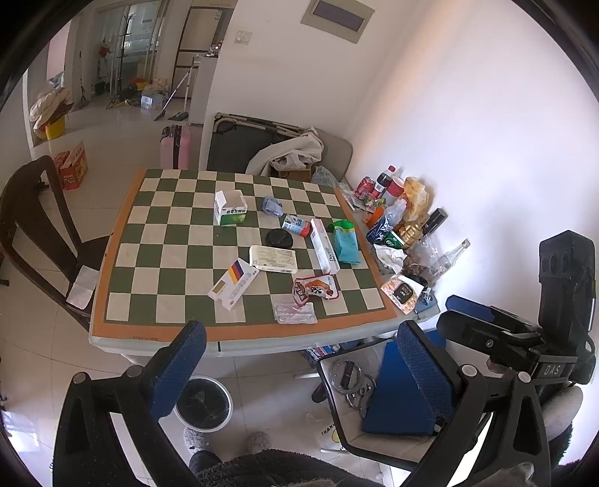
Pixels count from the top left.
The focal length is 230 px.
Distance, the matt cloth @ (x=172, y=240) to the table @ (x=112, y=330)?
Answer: Around 31.5 centimeters.
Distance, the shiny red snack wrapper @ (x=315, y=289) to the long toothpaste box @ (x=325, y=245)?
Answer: Around 16.0 centimeters.
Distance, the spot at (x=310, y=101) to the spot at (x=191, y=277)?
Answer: Around 134.9 centimeters.
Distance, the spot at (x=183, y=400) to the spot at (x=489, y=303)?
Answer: Around 129.7 centimeters.
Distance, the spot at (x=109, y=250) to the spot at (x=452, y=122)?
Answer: Around 136.1 centimeters.
